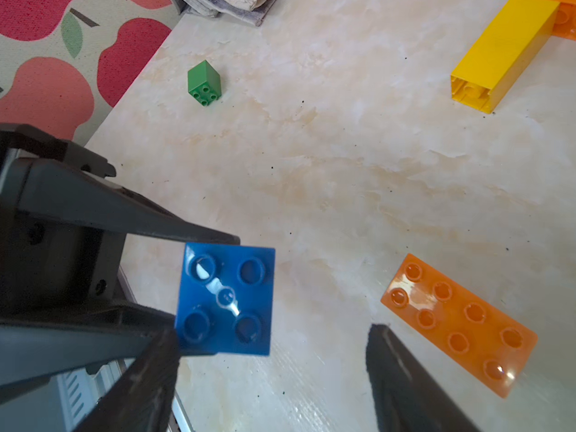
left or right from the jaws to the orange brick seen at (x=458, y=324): right
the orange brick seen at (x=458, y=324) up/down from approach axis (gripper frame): 4.8 cm down
